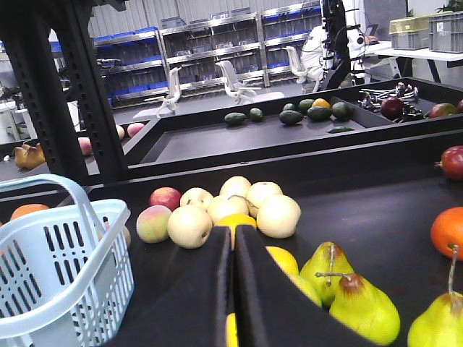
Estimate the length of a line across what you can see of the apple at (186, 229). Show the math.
Real size ~ 7.9 cm
Edge pixels: (179, 245), (198, 207)
Size in the image = sqrt((198 - 179)**2 + (245 - 207)**2) = 42 px
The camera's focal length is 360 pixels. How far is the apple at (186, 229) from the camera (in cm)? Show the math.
Distance from the camera = focal length * real size / size in the image = 360 * 7.9 / 42 = 67.7 cm
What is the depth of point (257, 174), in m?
0.898
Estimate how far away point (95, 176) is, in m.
1.040
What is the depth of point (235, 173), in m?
0.899
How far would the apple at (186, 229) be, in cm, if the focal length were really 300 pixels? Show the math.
Distance from the camera = focal length * real size / size in the image = 300 * 7.9 / 42 = 56.4 cm
